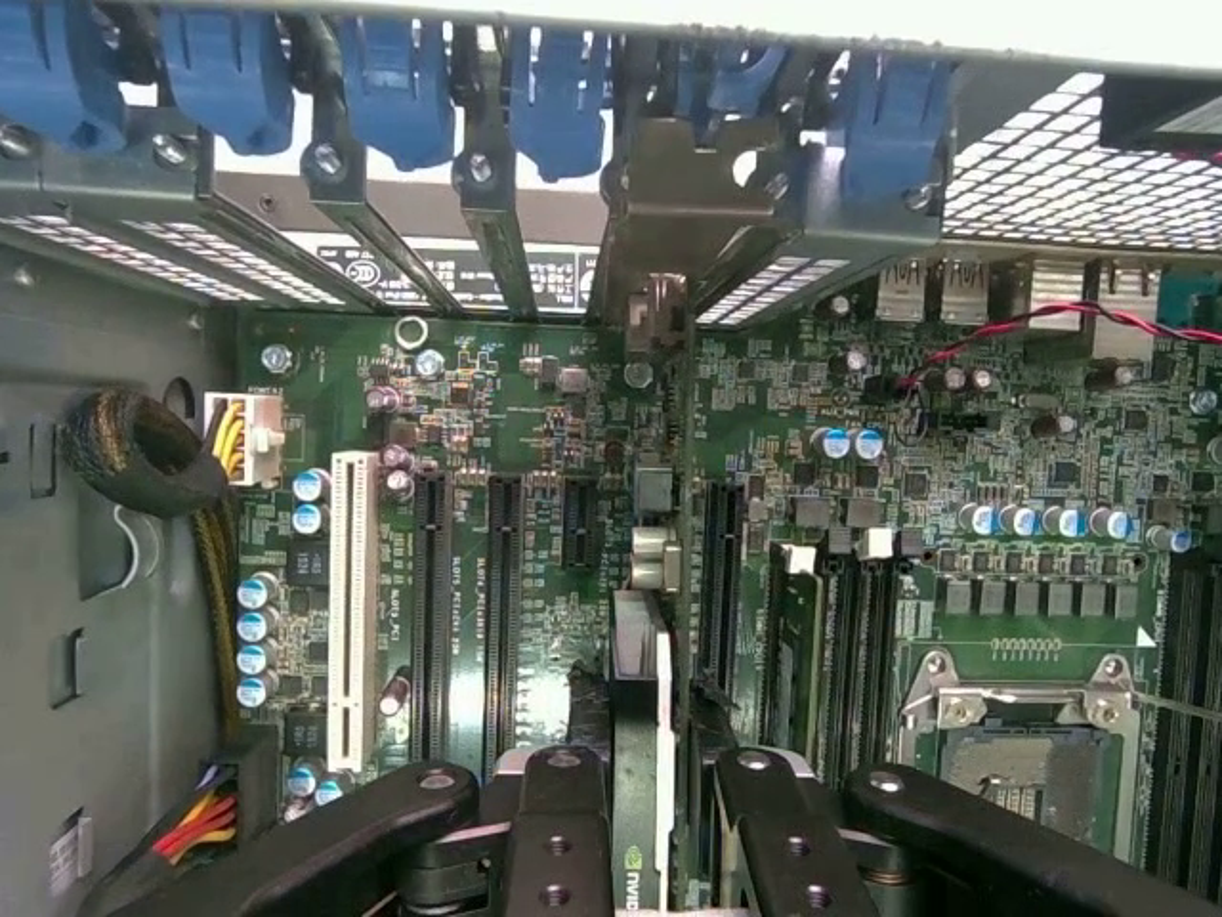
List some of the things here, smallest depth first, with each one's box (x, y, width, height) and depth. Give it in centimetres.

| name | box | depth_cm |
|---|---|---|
| blue plastic clip | [0, 0, 126, 153] | 8.5 |
| blue plastic clip | [160, 8, 134, 147] | 8.6 |
| blue plastic clip | [338, 17, 116, 155] | 8.9 |
| blue plastic clip | [510, 29, 99, 152] | 8.9 |
| blue plastic clip | [829, 52, 124, 151] | 9.0 |
| blue plastic clip | [708, 44, 81, 73] | 9.2 |
| white power connector | [204, 392, 80, 95] | 19.0 |
| white PCI slot | [327, 451, 51, 323] | 19.9 |
| blue capacitor | [292, 468, 38, 34] | 20.3 |
| blue capacitor | [237, 671, 42, 38] | 20.3 |
| blue capacitor | [811, 428, 41, 32] | 20.9 |
| black expansion slot | [561, 478, 37, 91] | 21.0 |
| black memory slot | [483, 476, 40, 302] | 21.1 |
| black expansion slot | [409, 472, 44, 288] | 21.2 |
| black expansion slot | [699, 481, 46, 214] | 21.2 |
| black memory slot | [760, 543, 30, 204] | 21.3 |
| green motherboard | [241, 311, 981, 551] | 21.8 |
| black expansion slot | [811, 552, 84, 237] | 22.2 |
| black expansion slot | [1146, 550, 76, 352] | 23.0 |

